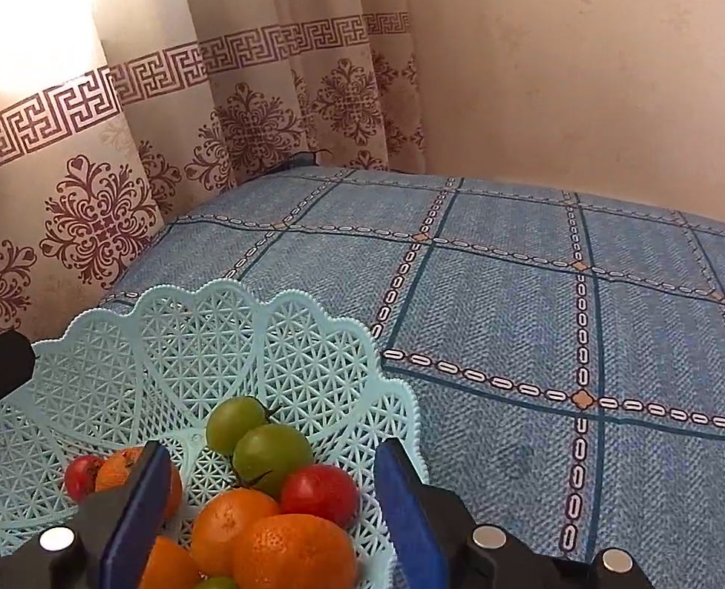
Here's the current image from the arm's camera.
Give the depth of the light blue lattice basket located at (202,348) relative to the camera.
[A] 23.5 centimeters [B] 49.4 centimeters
A

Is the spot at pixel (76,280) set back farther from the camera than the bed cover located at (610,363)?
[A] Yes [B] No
A

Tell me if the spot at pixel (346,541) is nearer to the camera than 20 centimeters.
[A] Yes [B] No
A

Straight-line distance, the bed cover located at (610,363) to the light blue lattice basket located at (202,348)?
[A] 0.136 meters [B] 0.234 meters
B

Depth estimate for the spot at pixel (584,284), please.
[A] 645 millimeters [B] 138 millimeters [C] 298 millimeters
C

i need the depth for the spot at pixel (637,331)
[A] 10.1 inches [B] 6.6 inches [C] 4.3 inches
A

